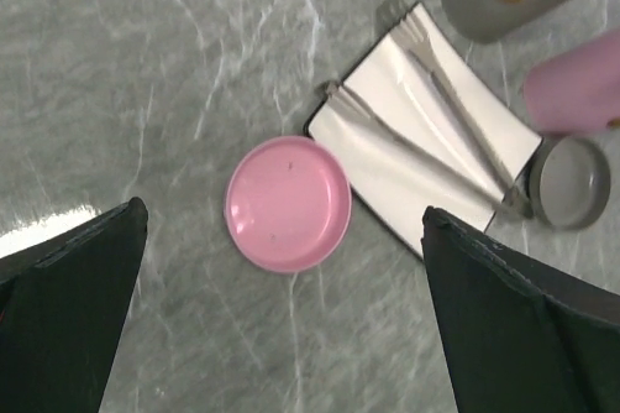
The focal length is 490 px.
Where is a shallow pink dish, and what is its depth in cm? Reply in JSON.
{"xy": [288, 192], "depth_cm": 42.3}
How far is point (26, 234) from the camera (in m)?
0.35
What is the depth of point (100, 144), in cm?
37.9
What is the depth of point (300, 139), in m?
0.42
